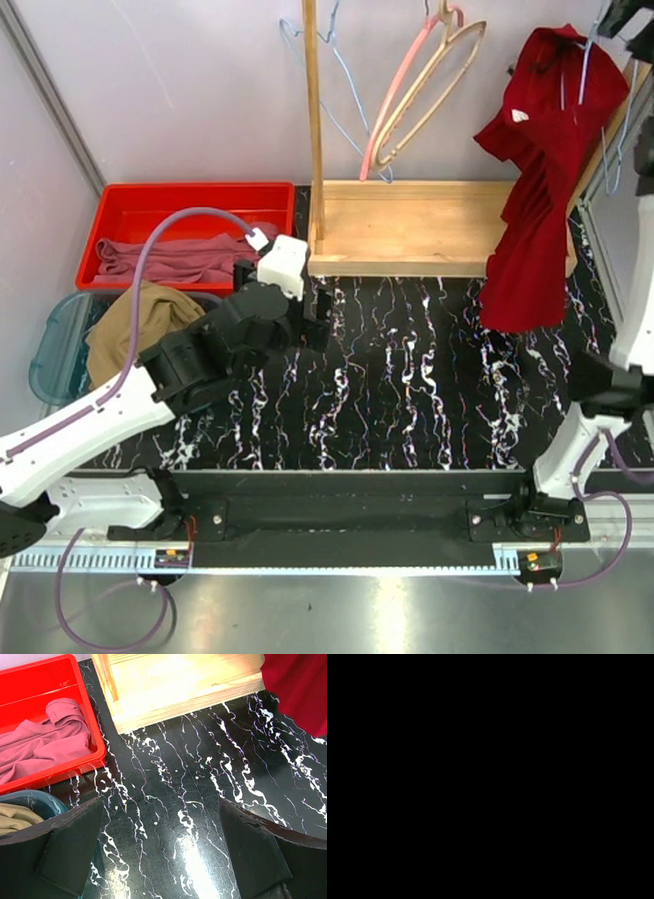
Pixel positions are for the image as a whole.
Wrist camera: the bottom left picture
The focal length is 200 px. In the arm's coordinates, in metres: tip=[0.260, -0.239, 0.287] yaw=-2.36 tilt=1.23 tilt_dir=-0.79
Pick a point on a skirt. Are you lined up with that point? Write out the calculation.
Skirt: pixel (15, 818)
Going straight down, the gripper lands at: (159, 835)
Offset right in the image ≈ -0.241 m
Offset up in the image ≈ 0.015 m
Image right, in the arm's axes = (cos(yaw), sin(yaw)) = (cos(-2.36), sin(-2.36)) = (-0.710, -0.704)
Image up, in the arm's axes = (-sin(yaw), cos(yaw)) = (0.704, -0.710)
Move = offset right · image right + offset up · image up = -0.241 · (-0.710, -0.704) + 0.015 · (0.704, -0.710) = (0.182, 0.159) m
Goal = tip + move = (0.260, -0.239) + (0.182, 0.159) = (0.442, -0.080) m
Distance to move = √(0.182² + 0.159²) = 0.242 m
Lined up (within 0.02 m)? 0.242 ≥ 0.02, so no
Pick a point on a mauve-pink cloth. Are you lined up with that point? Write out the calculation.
Mauve-pink cloth: pixel (41, 740)
Going straight down, the gripper lands at: (159, 835)
Offset right in the image ≈ -0.268 m
Offset up in the image ≈ 0.196 m
Image right, in the arm's axes = (cos(yaw), sin(yaw)) = (cos(-2.36), sin(-2.36)) = (-0.710, -0.704)
Image up, in the arm's axes = (-sin(yaw), cos(yaw)) = (0.704, -0.710)
Move = offset right · image right + offset up · image up = -0.268 · (-0.710, -0.704) + 0.196 · (0.704, -0.710) = (0.328, 0.050) m
Goal = tip + move = (0.260, -0.239) + (0.328, 0.050) = (0.588, -0.189) m
Distance to move = √(0.328² + 0.050²) = 0.332 m
Lined up (within 0.02 m)? 0.332 ≥ 0.02, so no
